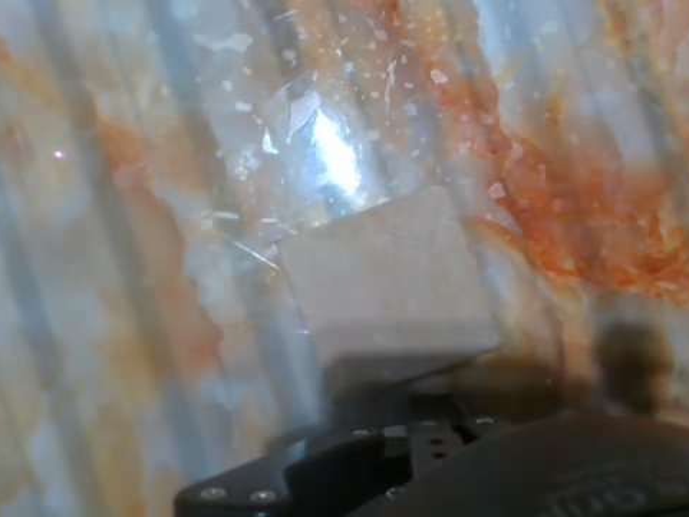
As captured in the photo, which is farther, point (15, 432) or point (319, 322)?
point (15, 432)

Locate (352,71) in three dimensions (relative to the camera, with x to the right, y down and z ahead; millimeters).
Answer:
(3, -78, 271)

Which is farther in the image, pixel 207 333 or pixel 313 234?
pixel 207 333

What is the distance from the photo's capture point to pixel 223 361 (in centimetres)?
26.8

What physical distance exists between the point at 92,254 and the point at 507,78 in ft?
0.613

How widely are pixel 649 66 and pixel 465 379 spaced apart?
0.491ft

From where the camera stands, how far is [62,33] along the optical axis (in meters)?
0.268

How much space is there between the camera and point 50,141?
0.267 meters

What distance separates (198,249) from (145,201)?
0.097 ft

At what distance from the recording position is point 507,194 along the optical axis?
0.272 m

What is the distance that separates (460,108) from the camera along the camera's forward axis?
0.891ft

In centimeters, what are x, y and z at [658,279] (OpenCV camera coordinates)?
(12.9, 0.9, 27.3)

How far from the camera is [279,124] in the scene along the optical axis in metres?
0.270

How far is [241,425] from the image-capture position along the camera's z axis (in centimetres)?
26.8

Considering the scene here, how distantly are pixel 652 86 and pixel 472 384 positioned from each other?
14.3cm

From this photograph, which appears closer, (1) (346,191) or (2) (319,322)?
(2) (319,322)

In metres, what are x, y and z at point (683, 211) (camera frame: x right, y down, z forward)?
(0.140, -0.019, 0.273)

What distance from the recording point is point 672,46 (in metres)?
0.274

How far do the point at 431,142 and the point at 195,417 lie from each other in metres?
0.150

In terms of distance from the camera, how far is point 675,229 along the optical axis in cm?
27.3

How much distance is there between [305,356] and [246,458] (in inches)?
1.92
